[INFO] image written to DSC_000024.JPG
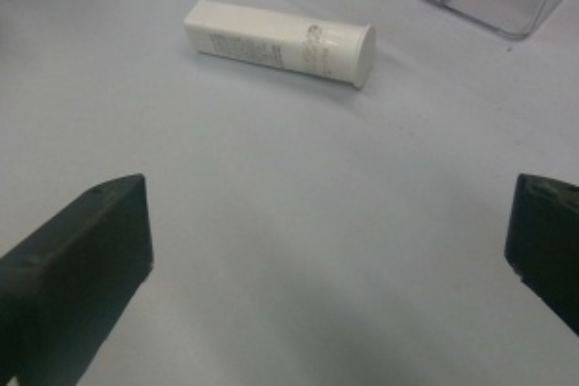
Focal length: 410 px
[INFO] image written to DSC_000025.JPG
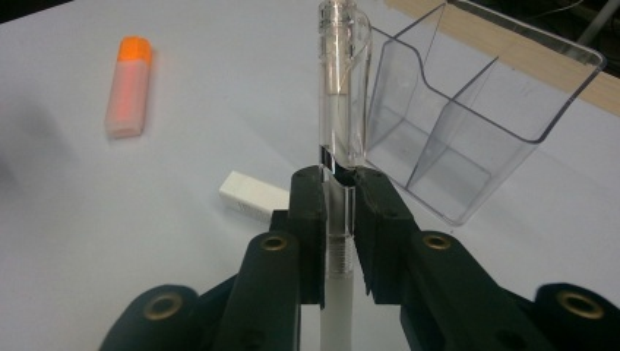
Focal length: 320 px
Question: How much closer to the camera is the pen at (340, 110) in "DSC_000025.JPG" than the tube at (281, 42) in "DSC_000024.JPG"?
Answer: 93mm.

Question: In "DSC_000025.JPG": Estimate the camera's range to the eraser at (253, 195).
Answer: 198mm.

